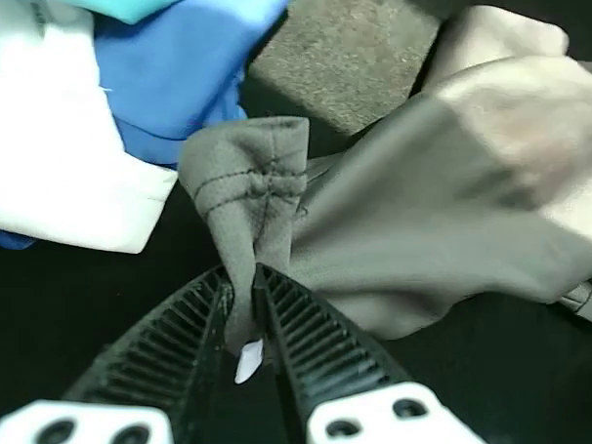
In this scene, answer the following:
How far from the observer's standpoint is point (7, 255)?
9.55 inches

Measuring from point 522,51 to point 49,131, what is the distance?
0.235m

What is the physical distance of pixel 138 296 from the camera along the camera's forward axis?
0.851 ft

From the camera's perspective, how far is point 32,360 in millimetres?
261

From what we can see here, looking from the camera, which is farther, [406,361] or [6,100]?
[406,361]

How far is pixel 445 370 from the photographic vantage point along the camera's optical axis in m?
0.307

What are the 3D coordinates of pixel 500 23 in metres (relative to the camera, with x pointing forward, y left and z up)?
(0.236, -0.109, 0.106)

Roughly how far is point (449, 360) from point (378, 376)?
9.56 inches

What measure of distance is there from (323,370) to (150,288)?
0.191 meters

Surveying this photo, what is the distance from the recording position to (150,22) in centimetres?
18.1

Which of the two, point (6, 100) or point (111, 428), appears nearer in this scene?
point (111, 428)

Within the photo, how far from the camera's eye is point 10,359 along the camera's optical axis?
259 mm

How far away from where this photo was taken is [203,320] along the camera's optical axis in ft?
0.358

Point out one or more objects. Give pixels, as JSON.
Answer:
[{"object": "grey shirt", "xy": [443, 200]}]

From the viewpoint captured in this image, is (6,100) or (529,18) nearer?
(6,100)

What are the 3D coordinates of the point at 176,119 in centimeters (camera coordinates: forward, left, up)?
(19.2, 5.2, 4.5)

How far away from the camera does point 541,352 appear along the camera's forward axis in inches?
12.42

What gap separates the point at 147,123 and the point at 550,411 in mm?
344
